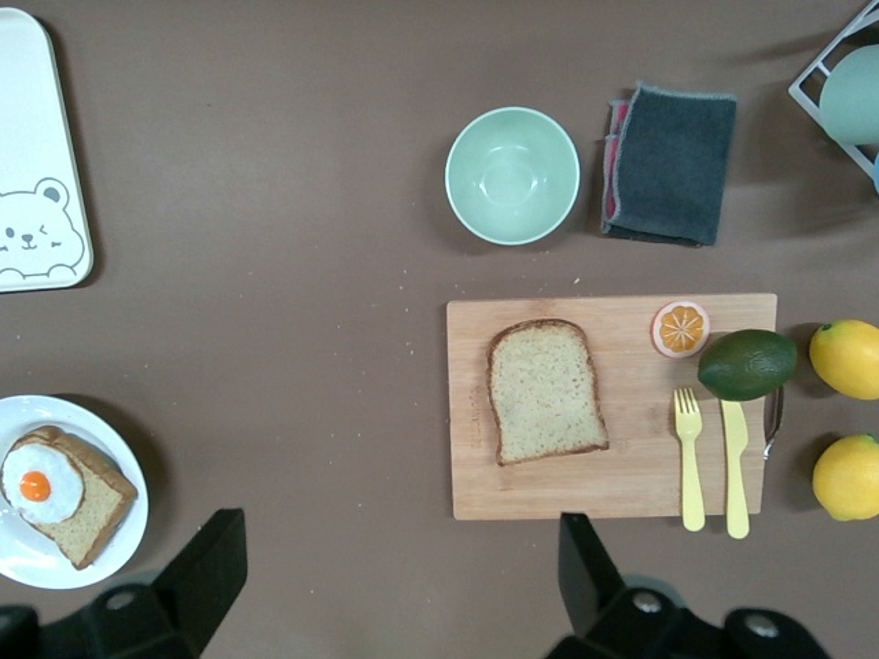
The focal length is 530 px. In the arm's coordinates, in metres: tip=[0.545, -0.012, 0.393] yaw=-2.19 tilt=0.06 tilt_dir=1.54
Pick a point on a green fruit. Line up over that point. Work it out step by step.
Green fruit: at (746, 364)
Spot straight below the gripper: (446, 335)
Error right in the image: about 0.273 m
Error up in the image: about -0.019 m
Image right, in the arm's axes = (cos(yaw), sin(yaw)) = (cos(-2.19), sin(-2.19)) = (-0.580, -0.814)
Image up, in the arm's axes = (-sin(yaw), cos(yaw)) = (0.814, -0.580)
Move = error right * image right + error up * image up = 0.273 * (-0.580, -0.814) + (-0.019) * (0.814, -0.580) = (-0.174, -0.211) m
Target = tip + move = (0.545, -0.012) + (-0.174, -0.211) = (0.371, -0.223) m
Distance to move = sqrt((-0.174)^2 + (-0.211)^2) = 0.273 m
Lined up to begin with (within 0.02 m)? 0.273 >= 0.02, so no
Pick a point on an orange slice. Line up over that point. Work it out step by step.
Orange slice: at (681, 328)
Spot straight below the gripper: (446, 335)
Error right in the image: about 0.234 m
Error up in the image: about 0.006 m
Image right, in the arm's axes = (cos(yaw), sin(yaw)) = (cos(-2.19), sin(-2.19)) = (-0.580, -0.814)
Image up, in the arm's axes = (-sin(yaw), cos(yaw)) = (0.814, -0.580)
Move = error right * image right + error up * image up = 0.234 * (-0.580, -0.814) + 0.006 * (0.814, -0.580) = (-0.131, -0.194) m
Target = tip + move = (0.545, -0.012) + (-0.131, -0.194) = (0.414, -0.206) m
Distance to move = sqrt((-0.131)^2 + (-0.194)^2) = 0.234 m
Lined up to begin with (within 0.02 m)? 0.234 >= 0.02, so no
